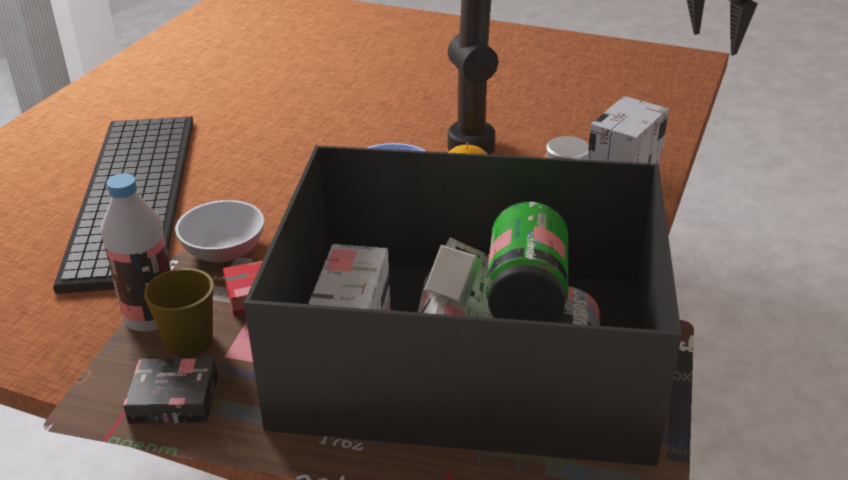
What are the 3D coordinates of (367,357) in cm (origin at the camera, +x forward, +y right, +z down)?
(91.2, -5.4, 11.2)

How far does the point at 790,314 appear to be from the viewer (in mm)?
2285

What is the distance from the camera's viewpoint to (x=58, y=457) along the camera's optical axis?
76.65 inches

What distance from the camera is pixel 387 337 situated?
89.4cm

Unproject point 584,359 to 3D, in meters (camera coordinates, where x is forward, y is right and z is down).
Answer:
(0.878, 0.147, 0.110)

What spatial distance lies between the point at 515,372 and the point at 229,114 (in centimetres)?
85.2

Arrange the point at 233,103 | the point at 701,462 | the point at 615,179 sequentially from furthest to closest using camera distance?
the point at 701,462 > the point at 233,103 > the point at 615,179

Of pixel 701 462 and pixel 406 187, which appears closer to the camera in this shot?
pixel 406 187

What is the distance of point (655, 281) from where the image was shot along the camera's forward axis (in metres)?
1.017

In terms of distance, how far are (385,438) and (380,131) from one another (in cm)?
66.0

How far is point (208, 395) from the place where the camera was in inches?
39.73

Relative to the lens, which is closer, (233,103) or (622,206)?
(622,206)

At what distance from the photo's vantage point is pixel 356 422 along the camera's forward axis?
0.965m

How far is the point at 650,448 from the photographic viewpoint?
0.931 meters

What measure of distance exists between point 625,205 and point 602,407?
0.983ft

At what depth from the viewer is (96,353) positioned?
1093 mm

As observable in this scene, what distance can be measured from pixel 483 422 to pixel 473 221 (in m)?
0.300
